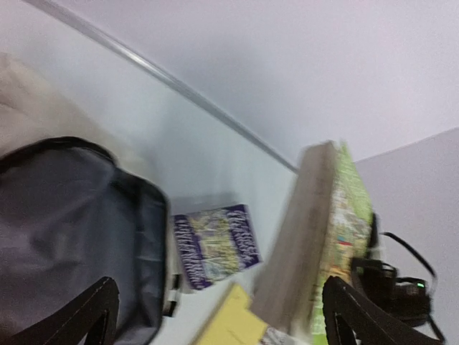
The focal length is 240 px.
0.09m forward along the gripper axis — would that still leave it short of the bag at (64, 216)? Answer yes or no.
yes

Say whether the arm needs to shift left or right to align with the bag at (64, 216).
left

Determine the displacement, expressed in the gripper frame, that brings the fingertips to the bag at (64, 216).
0.167m left, then 0.052m down, then 0.110m forward

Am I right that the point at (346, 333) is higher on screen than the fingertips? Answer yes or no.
no

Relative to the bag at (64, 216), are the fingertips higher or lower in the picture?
lower

